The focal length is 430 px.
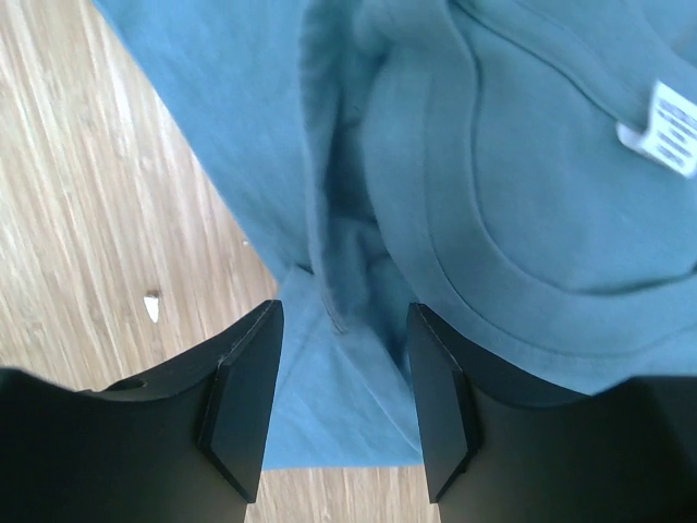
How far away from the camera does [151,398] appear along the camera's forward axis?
0.197ft

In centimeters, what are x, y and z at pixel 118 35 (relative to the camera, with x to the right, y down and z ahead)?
(-9.4, -9.2, 17.1)

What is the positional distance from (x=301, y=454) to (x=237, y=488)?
6.96 inches

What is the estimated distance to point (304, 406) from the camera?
0.243m

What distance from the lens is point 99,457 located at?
0.048 m

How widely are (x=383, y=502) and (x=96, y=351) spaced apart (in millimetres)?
198

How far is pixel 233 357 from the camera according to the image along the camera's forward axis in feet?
0.302

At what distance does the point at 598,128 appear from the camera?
0.132m

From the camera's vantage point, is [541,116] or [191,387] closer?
[191,387]

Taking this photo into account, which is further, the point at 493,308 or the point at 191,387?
the point at 493,308

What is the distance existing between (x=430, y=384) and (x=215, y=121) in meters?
0.144

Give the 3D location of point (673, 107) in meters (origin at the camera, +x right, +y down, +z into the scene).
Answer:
(0.097, -0.046, 0.126)

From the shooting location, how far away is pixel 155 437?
0.055 m

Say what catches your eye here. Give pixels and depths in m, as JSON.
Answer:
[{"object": "ribbed collar", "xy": [512, 294], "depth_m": 0.157}]

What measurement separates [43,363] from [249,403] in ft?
0.631

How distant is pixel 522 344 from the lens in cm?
16.6

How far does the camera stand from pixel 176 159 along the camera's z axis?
0.634 feet
